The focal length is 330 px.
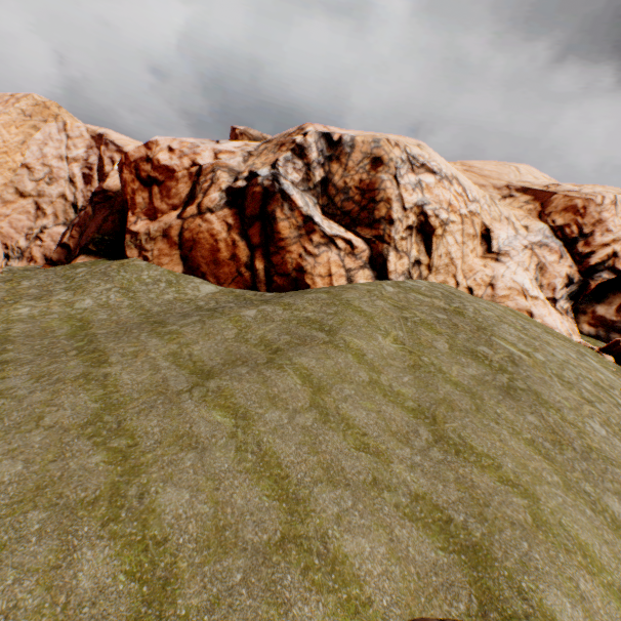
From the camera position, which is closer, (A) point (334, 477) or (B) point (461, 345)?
(A) point (334, 477)

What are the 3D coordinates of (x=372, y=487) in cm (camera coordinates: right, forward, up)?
(165, 889, -471)

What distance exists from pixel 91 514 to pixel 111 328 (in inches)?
470

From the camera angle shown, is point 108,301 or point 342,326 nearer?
point 342,326

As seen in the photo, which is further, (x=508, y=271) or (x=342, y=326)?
(x=508, y=271)

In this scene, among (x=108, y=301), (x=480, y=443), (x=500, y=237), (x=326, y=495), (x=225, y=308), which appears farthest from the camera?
(x=500, y=237)

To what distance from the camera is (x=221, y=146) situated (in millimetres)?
28556

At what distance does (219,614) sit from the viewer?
18.9 feet

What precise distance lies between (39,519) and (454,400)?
42.7 ft

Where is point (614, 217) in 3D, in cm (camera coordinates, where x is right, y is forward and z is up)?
(2979, 3251, 915)

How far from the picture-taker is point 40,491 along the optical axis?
24.2 feet

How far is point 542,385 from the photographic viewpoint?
15.5 m

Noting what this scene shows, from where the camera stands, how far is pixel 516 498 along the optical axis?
369 inches

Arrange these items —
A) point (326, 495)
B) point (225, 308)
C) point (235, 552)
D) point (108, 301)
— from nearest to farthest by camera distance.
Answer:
1. point (235, 552)
2. point (326, 495)
3. point (225, 308)
4. point (108, 301)

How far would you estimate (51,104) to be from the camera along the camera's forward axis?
176 feet

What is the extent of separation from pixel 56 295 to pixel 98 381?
13819 mm

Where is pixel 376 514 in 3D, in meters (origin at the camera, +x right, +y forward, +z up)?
(1.62, 8.18, -5.01)

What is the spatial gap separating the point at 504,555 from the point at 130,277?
2557cm

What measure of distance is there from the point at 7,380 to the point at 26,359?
6.70 feet

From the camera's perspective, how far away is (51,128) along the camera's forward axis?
173 ft

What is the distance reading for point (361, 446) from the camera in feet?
33.4

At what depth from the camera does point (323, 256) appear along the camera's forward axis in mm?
23741

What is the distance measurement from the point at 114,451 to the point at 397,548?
7478 millimetres
